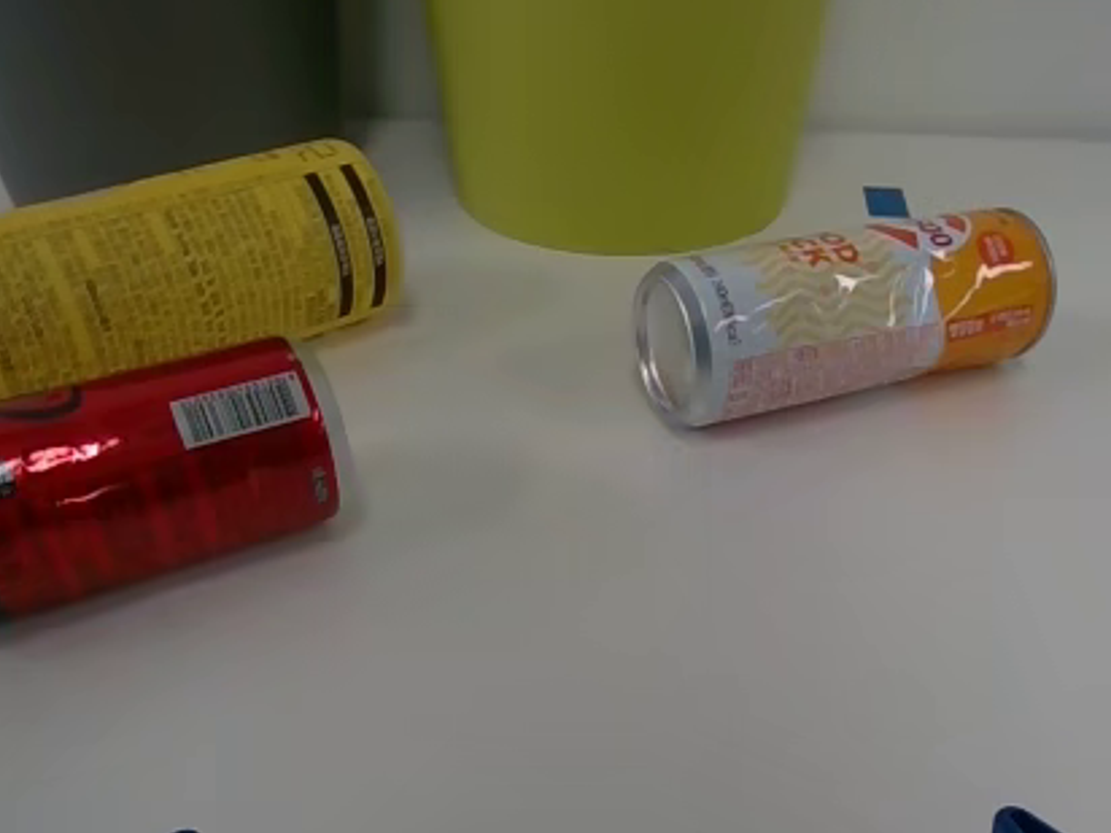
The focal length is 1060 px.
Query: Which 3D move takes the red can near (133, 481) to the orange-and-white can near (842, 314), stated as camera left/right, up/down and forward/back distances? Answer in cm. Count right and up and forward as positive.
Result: 19, 6, 7
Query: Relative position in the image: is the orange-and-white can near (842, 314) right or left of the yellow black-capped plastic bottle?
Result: right
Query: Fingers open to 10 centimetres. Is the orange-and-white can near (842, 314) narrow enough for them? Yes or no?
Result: yes
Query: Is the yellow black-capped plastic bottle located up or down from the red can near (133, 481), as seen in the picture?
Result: up
